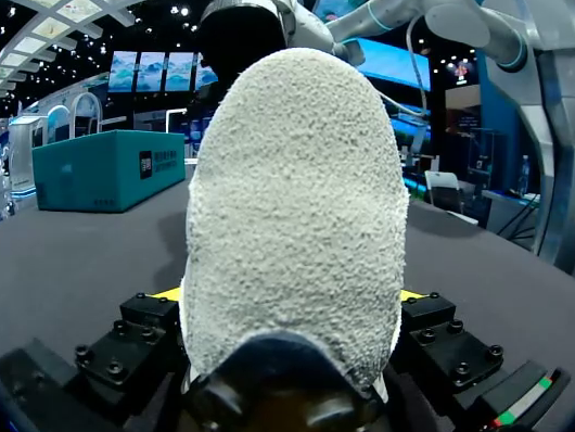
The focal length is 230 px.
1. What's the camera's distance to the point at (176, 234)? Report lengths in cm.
26.0 cm
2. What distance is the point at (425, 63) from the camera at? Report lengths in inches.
123.4 in
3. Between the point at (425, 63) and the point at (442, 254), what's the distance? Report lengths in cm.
487.4 cm
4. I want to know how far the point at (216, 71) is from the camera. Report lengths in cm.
16.3 cm
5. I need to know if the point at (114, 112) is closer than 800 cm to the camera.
yes
